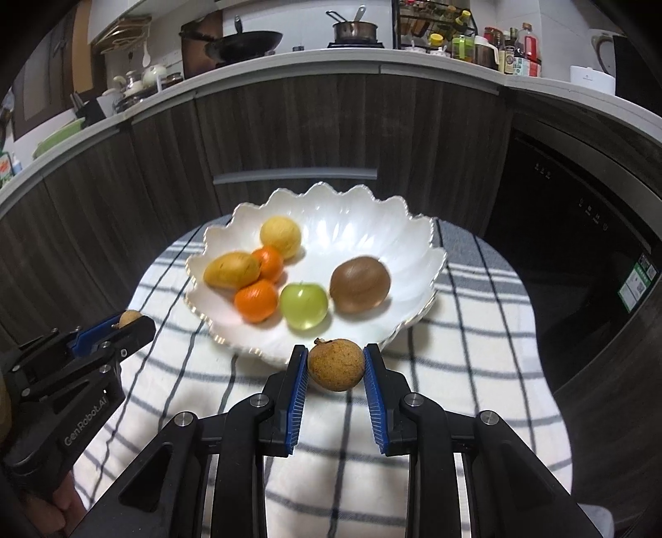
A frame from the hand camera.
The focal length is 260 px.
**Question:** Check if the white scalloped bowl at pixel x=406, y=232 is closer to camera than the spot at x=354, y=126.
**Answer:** Yes.

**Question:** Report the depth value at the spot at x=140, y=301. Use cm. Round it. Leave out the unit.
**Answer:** 30

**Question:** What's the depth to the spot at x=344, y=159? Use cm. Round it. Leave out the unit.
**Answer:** 71

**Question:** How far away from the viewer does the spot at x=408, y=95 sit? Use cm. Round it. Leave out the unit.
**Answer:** 54

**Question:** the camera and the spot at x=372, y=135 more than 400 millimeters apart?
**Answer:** Yes.

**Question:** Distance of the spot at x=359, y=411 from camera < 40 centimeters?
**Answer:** Yes.

